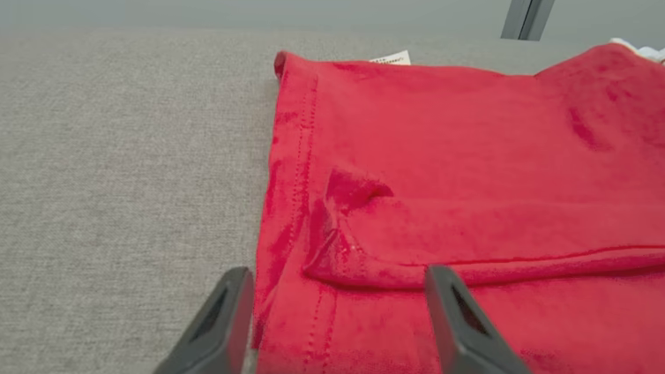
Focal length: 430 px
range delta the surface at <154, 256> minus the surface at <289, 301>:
2.8 centimeters
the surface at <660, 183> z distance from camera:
18.6 centimeters
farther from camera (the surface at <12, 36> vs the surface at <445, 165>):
the surface at <12, 36>
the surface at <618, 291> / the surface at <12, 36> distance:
40.7 centimeters
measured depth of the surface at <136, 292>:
14.0 centimeters
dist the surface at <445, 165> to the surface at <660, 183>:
9.6 centimeters
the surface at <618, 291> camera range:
13.5 centimeters
